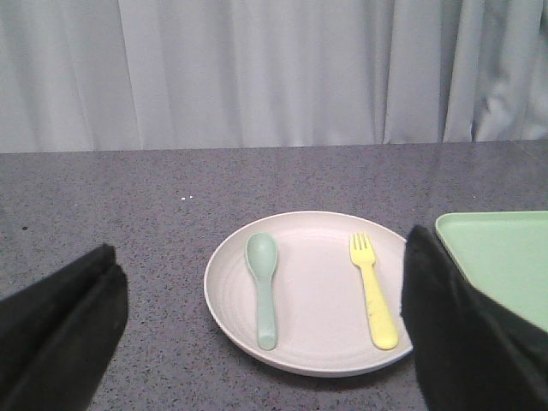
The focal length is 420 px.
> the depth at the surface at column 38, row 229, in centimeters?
The distance between the lens and the surface at column 38, row 229 is 54.2 cm.
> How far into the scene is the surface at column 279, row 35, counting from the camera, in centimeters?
The surface at column 279, row 35 has a depth from the camera of 67.1 cm.
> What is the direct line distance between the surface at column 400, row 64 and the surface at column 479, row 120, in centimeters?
Measured in 3D, the distance from the surface at column 400, row 64 to the surface at column 479, row 120 is 20.0 cm.
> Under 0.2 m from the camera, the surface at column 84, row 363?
yes
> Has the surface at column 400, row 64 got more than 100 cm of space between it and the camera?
no
